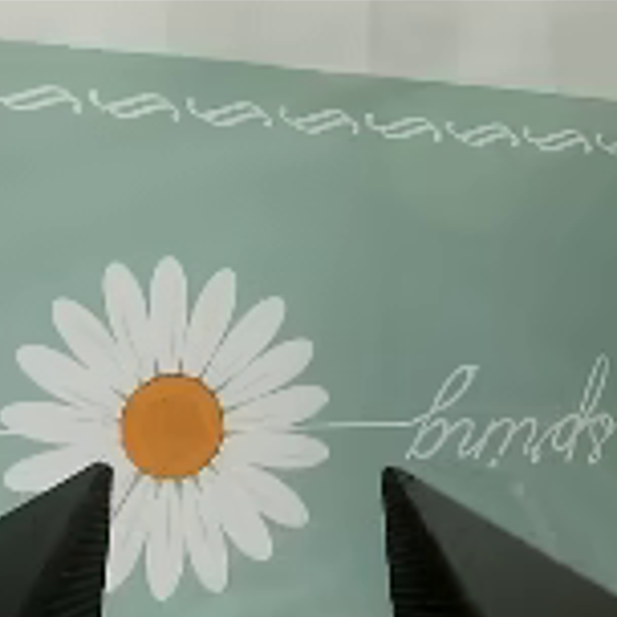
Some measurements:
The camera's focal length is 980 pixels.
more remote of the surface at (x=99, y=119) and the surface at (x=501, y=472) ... The surface at (x=501, y=472).
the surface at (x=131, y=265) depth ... 34 centimetres.
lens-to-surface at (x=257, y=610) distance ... 35 centimetres.
